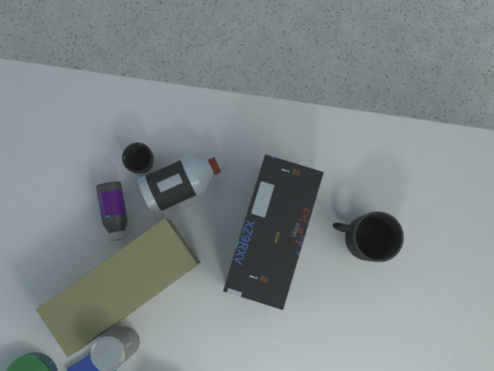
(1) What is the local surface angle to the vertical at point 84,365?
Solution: 90 degrees
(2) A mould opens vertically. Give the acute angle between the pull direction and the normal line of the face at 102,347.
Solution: 0 degrees
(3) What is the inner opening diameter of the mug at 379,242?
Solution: 76 mm
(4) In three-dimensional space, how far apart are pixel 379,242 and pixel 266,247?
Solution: 240 mm
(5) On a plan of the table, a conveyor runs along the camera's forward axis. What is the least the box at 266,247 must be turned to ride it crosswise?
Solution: 73 degrees
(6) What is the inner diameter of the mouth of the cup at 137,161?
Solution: 48 mm
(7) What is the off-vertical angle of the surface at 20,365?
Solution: 90 degrees
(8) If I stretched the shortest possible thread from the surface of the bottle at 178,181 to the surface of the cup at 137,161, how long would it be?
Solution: 7 mm
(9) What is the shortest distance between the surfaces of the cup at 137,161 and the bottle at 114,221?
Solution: 26 mm
